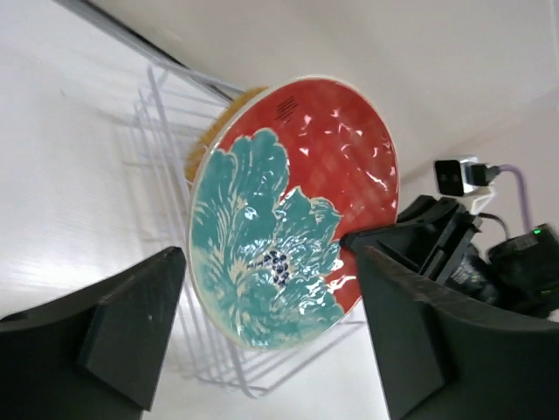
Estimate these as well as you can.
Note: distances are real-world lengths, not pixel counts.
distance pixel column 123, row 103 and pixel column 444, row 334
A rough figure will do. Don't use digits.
Fifty-four centimetres.

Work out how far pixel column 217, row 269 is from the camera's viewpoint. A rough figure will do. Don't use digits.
Twenty-five centimetres.

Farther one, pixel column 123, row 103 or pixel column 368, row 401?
Pixel column 368, row 401.

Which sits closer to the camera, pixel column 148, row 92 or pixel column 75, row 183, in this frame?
Pixel column 75, row 183.

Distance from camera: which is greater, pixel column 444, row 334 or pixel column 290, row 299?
Pixel column 290, row 299.

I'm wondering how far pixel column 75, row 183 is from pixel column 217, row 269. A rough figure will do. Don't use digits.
Twenty-six centimetres.

